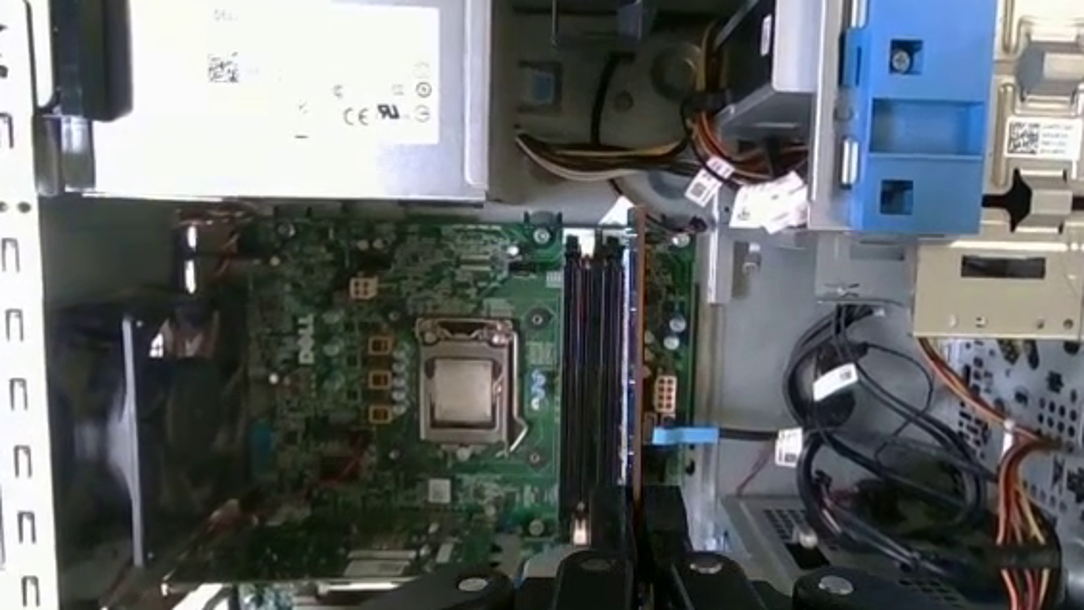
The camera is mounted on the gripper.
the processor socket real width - 50 millimetres
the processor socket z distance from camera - 394 millimetres
